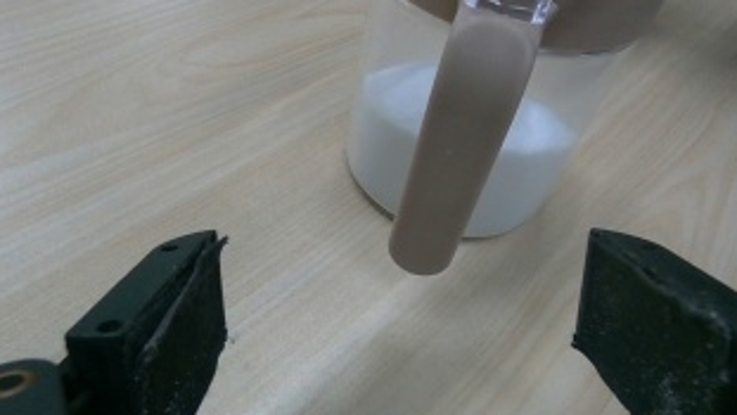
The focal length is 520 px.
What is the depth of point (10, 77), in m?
0.205
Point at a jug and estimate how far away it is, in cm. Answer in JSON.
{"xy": [468, 126], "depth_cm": 10.9}
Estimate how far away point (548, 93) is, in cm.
13.9
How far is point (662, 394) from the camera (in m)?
0.077
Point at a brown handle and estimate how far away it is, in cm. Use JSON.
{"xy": [486, 62], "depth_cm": 10.2}
